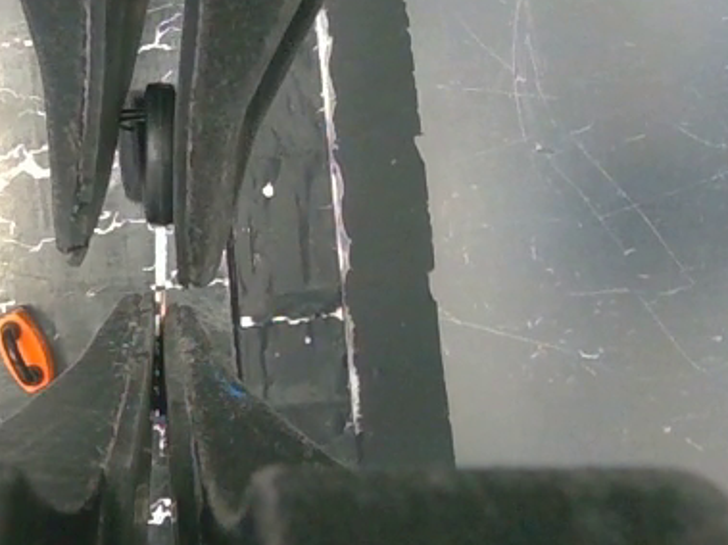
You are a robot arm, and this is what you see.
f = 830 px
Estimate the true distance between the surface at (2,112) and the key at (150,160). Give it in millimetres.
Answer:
Roughly 367 millimetres.
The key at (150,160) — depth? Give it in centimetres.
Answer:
Roughly 12.7 centimetres.
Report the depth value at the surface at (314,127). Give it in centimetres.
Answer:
Roughly 49.6 centimetres.
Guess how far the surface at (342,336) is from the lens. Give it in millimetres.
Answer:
Roughly 501 millimetres.
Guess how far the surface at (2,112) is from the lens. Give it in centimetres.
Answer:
Roughly 44.3 centimetres.
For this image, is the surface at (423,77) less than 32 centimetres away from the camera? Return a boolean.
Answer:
False
